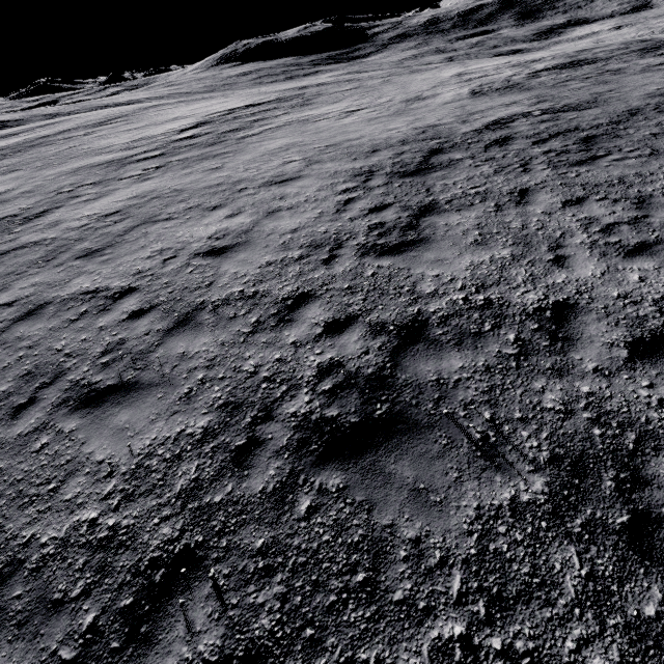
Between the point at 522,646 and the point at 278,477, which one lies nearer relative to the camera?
the point at 522,646

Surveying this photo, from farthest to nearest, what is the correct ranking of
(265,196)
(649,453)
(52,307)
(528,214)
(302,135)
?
1. (302,135)
2. (265,196)
3. (52,307)
4. (528,214)
5. (649,453)

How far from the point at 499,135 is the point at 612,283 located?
8.07m

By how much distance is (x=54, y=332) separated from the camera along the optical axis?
6.71 meters

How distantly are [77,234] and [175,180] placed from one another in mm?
4322

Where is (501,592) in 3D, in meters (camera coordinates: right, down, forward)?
(1.51, 2.33, 2.96)

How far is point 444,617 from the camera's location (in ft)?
9.55

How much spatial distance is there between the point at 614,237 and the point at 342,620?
716 centimetres

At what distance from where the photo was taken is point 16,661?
3166 mm

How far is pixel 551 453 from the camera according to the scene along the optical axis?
363 centimetres

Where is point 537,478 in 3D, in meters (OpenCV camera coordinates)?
(2.17, 1.55, 3.49)

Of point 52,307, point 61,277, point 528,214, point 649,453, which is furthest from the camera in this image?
point 61,277

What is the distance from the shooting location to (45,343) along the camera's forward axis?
6.49m

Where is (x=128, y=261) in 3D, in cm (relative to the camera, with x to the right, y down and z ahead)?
(-514, -177, 838)

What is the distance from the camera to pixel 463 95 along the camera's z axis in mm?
16938

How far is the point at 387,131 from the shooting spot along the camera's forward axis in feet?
43.7

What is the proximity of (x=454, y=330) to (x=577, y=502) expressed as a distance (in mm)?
2457

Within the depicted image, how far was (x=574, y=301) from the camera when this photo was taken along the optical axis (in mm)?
4930

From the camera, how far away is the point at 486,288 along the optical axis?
5434 mm

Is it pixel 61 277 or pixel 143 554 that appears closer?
pixel 143 554

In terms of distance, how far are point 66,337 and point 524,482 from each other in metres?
7.96

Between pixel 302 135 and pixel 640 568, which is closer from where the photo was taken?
pixel 640 568

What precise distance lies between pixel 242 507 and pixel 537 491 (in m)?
3.18
